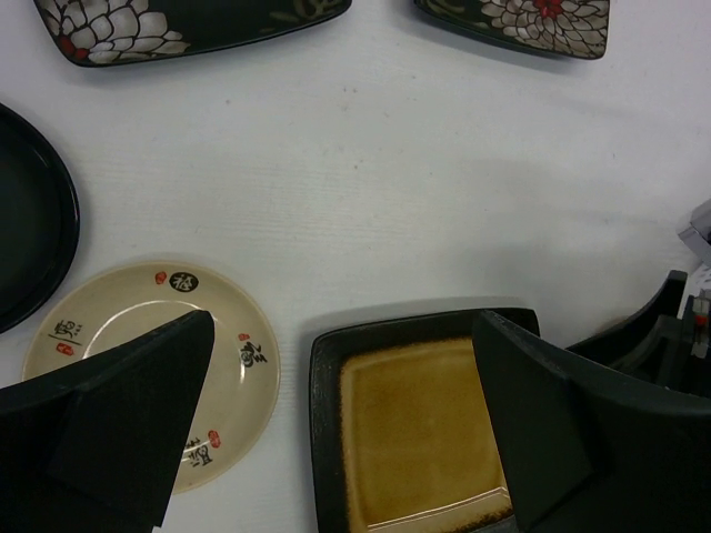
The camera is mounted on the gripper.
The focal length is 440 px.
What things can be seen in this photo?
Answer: There are several plates and dishes on a white surface, with dark gripper fingers at the bottom and part of some equipment at the right edge.
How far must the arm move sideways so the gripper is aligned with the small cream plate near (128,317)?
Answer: 141 millimeters left
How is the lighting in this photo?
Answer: Somewhat dim, with soft shadows
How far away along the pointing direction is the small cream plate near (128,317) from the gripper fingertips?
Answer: 70 millimeters
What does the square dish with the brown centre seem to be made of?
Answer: It seems to be made of glazed ceramic.
